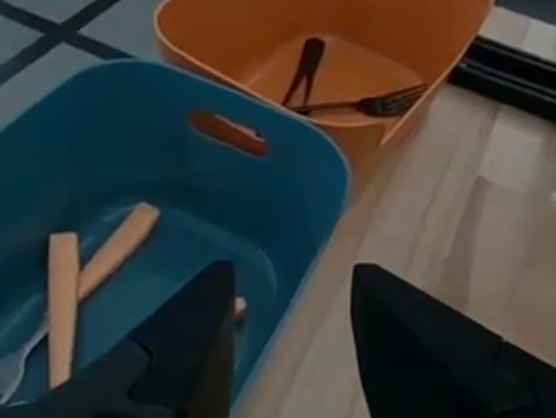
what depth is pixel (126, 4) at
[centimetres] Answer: 215.1
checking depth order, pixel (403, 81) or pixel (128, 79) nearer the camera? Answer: pixel (128, 79)
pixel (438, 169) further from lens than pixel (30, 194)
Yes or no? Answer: yes
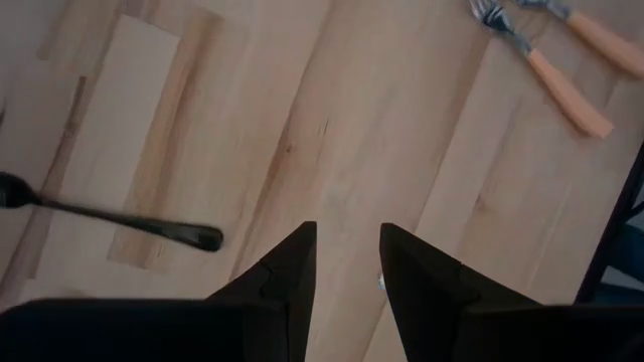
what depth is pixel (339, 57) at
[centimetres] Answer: 25.7
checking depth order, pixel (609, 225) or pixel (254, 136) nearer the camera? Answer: pixel (254, 136)
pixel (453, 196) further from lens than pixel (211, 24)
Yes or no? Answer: yes
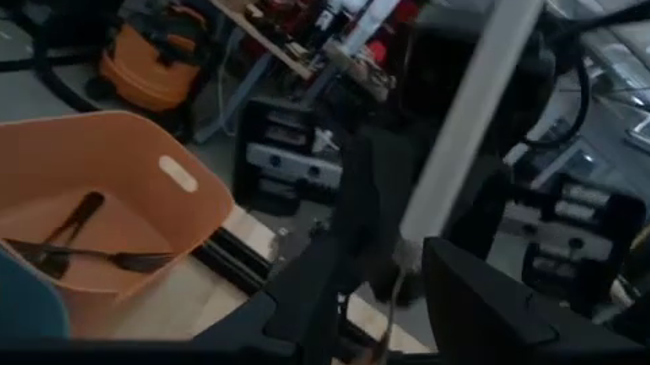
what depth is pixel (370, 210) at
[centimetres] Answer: 17.5
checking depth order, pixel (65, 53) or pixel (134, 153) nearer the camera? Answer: pixel (134, 153)
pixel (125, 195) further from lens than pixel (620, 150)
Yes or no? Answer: no
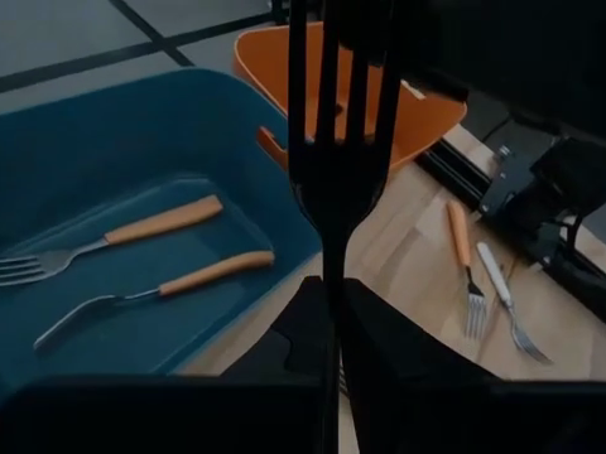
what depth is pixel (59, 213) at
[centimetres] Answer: 32.7
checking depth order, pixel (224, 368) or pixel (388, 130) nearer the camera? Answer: pixel (388, 130)
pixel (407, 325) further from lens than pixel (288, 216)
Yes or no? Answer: no
